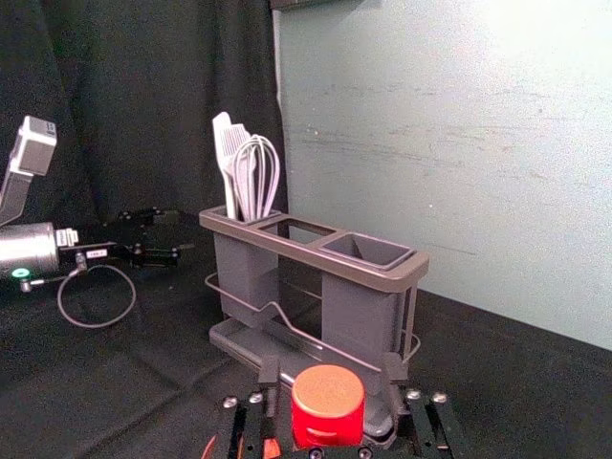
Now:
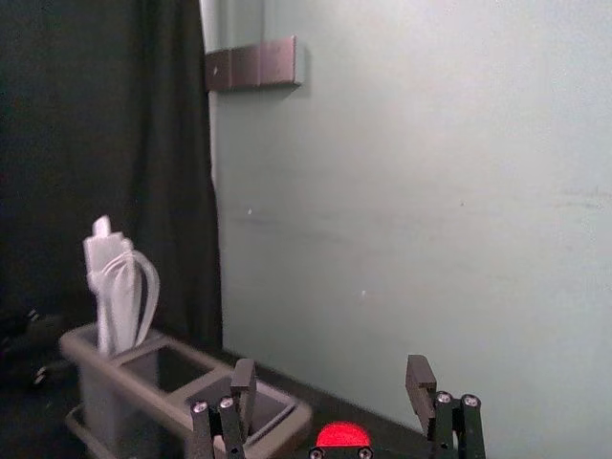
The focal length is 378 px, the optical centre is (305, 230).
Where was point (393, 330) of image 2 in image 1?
[459, 240]
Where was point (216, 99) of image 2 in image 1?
[280, 18]
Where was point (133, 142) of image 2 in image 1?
[204, 66]
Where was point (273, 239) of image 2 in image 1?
[339, 158]
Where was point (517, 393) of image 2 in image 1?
[584, 295]
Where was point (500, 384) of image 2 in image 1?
[567, 288]
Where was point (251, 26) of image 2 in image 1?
out of view
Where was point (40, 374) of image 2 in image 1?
[174, 252]
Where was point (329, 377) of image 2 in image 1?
hidden
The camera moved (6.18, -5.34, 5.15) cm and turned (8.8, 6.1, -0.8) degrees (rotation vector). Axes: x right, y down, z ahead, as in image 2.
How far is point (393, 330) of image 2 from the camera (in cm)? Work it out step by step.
Same point in image 1: (459, 240)
Lens distortion: small
Corrected for the turn = (459, 240) rotated by (-8.8, -6.1, 0.8) degrees = (415, 299)
Shift in y = 299 - 330 = -31 px
Pixels from centre = 299 - 230 = 69 px
Depth = (focal length * move down - pixels from centre * move ahead) / shift = (378 * (-5.34) - 69 * 5.15) / (-31) = (-2018.52 - 355.35) / (-31) = -2373.87 / (-31) = 76.6 cm
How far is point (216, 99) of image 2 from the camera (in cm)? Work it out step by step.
Same point in image 1: (280, 18)
Lens distortion: small
Corrected for the turn = (280, 18) rotated by (-8.8, -6.1, 0.8) degrees = (245, 86)
Shift in x = 245 - 216 = 29 px
Pixels from centre = 245 - 305 = -60 px
Depth = (focal length * move right - pixels from centre * move ahead) / shift = (378 * 6.18 - (-60) * 5.15) / 29 = (2336.04 - (-309)) / 29 = 2645.04 / 29 = 91.2 cm
